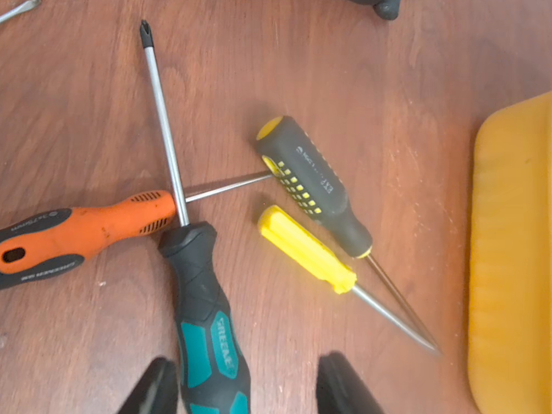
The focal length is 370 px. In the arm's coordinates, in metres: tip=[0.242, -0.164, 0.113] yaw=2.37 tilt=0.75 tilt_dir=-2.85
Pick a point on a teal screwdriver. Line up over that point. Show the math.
Teal screwdriver: at (216, 379)
Going straight down, the gripper lands at: (174, 305)
Error right in the image: about 0.017 m
Error up in the image: about -0.029 m
Image right, in the arm's axes = (cos(yaw), sin(yaw)) = (cos(2.37), sin(2.37)) = (-0.717, 0.697)
Image up, in the arm's axes = (-sin(yaw), cos(yaw)) = (-0.697, -0.717)
Move = error right * image right + error up * image up = 0.017 * (-0.717, 0.697) + (-0.029) * (-0.697, -0.717) = (0.008, 0.033) m
Goal = tip + move = (0.242, -0.164) + (0.008, 0.033) = (0.250, -0.131) m
Length of the move = sqrt(0.008^2 + 0.033^2) = 0.034 m
Lined up before moving (within 0.02 m)? 0.034 >= 0.02, so no
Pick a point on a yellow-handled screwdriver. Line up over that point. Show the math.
Yellow-handled screwdriver: at (279, 226)
Going straight down, the gripper lands at: (174, 305)
Error right in the image: about 0.056 m
Error up in the image: about 0.034 m
Image right, in the arm's axes = (cos(yaw), sin(yaw)) = (cos(2.37), sin(2.37)) = (-0.717, 0.697)
Image up, in the arm's axes = (-sin(yaw), cos(yaw)) = (-0.697, -0.717)
Move = error right * image right + error up * image up = 0.056 * (-0.717, 0.697) + 0.034 * (-0.697, -0.717) = (-0.064, 0.015) m
Goal = tip + move = (0.242, -0.164) + (-0.064, 0.015) = (0.178, -0.149) m
Length of the move = sqrt((-0.064)^2 + 0.015^2) = 0.066 m
Lined up before moving (within 0.02 m)? 0.066 >= 0.02, so no
